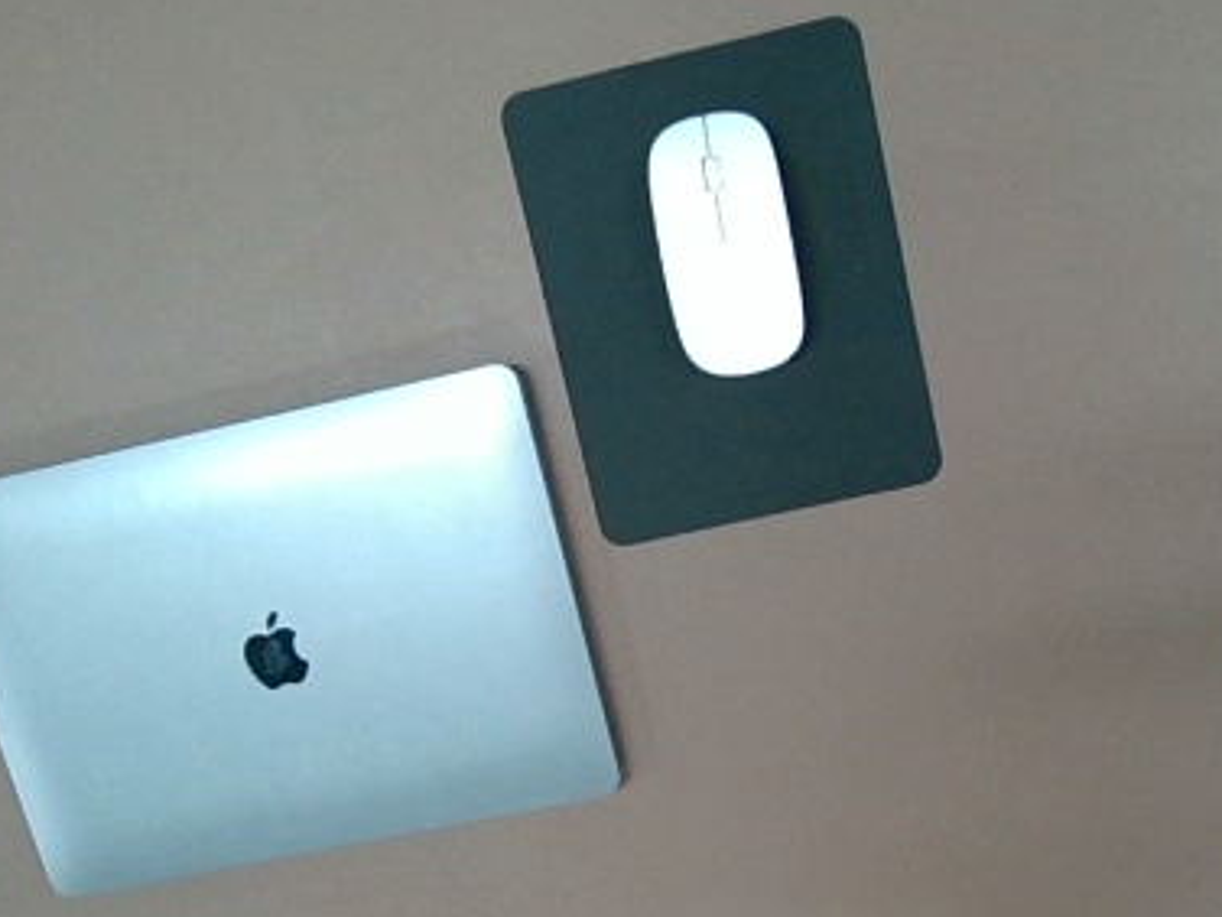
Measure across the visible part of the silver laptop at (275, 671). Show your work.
Actual size ≈ 21.1 cm
Opposite edges: (220, 431), (316, 849)
Apparent size = √((316 - 220)² + (849 - 431)²) = 429 px
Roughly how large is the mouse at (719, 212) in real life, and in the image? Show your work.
Actual size ≈ 11.3 cm
Opposite edges: (701, 116), (750, 375)
Apparent size = √((750 - 701)² + (375 - 116)²) = 264 px
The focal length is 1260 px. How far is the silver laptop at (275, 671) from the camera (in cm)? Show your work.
Depth = focal length × actual size / apparent size = 1260 × 21.1 / 429 = 62.0 cm
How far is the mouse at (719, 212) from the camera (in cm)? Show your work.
Depth = focal length × actual size / apparent size = 1260 × 11.3 / 264 = 53.9 cm
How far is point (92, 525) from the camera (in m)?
0.603
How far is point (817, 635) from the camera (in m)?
0.610
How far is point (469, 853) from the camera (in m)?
0.640
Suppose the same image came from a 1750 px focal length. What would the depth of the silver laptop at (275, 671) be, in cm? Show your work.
Depth = focal length × actual size / apparent size = 1750 × 21.1 / 429 = 86.1 cm
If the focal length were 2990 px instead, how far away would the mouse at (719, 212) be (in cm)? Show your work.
Depth = focal length × actual size / apparent size = 2990 × 11.3 / 264 = 128.0 cm
